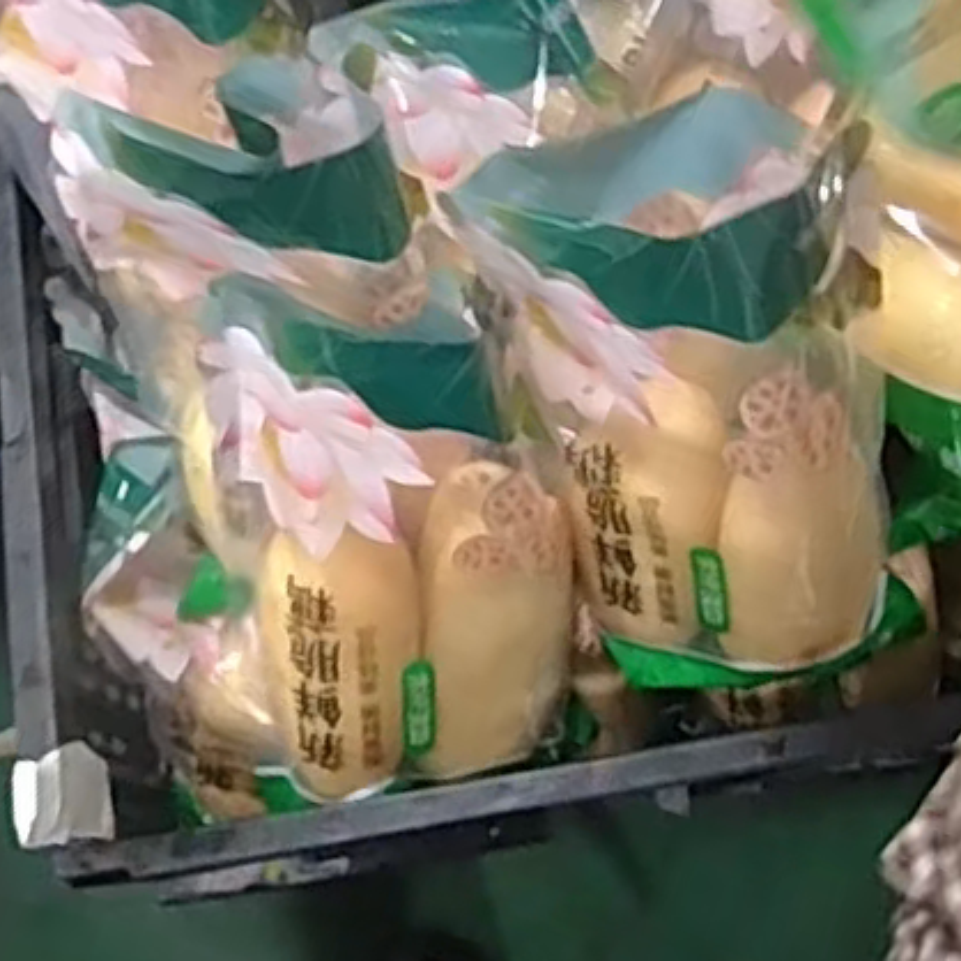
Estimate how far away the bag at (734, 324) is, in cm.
53.8
